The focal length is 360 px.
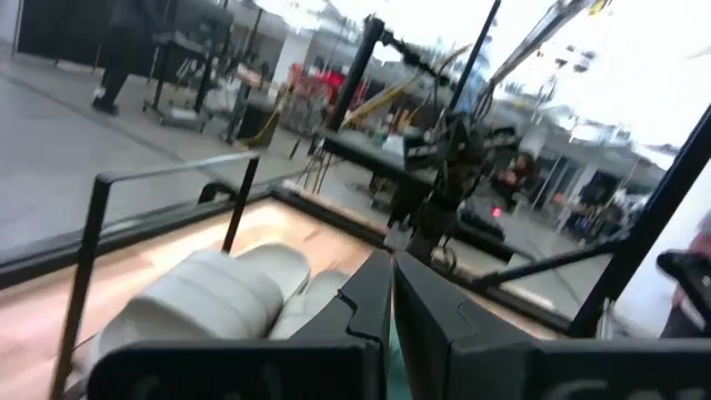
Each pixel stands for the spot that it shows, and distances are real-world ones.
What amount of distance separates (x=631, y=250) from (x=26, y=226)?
90.25 inches

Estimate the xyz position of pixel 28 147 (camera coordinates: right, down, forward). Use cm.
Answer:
(-212.8, -36.3, 229.2)

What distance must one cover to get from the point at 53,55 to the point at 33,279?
4556mm

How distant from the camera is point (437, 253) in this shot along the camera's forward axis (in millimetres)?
750

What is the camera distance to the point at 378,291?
0.076 metres

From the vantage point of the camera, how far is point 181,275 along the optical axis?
292mm

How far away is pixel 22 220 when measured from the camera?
1.687 m

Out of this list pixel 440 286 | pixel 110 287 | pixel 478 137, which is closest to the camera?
pixel 440 286

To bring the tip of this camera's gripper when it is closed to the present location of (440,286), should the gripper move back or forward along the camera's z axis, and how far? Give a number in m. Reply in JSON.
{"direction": "back", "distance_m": 0.030}

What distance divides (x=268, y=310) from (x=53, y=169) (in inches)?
102.20

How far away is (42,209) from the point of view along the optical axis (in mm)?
1806

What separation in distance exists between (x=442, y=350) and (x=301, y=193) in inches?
28.18

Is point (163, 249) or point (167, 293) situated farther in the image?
point (163, 249)

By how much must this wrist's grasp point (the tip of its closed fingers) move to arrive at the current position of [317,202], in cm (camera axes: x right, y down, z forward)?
(-9.6, -2.1, 63.8)

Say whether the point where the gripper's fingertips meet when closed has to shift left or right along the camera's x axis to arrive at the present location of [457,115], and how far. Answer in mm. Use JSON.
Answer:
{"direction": "right", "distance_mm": 137}

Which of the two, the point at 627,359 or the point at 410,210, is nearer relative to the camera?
the point at 627,359

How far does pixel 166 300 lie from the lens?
0.877ft

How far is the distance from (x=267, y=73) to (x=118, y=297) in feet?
12.462

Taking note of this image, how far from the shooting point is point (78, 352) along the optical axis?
0.276 metres

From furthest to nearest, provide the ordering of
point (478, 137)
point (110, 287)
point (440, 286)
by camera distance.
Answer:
point (478, 137), point (110, 287), point (440, 286)

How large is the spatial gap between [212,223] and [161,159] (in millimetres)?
2706

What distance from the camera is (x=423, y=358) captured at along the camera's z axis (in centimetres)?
7.2

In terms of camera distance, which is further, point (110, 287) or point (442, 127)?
point (442, 127)

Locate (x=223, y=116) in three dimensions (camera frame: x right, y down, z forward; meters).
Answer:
(-1.424, -0.924, 3.787)

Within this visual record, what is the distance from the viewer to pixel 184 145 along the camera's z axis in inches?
128.57

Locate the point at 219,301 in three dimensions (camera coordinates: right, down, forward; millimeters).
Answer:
(-108, 76, 279)

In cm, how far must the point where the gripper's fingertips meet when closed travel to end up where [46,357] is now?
31.0
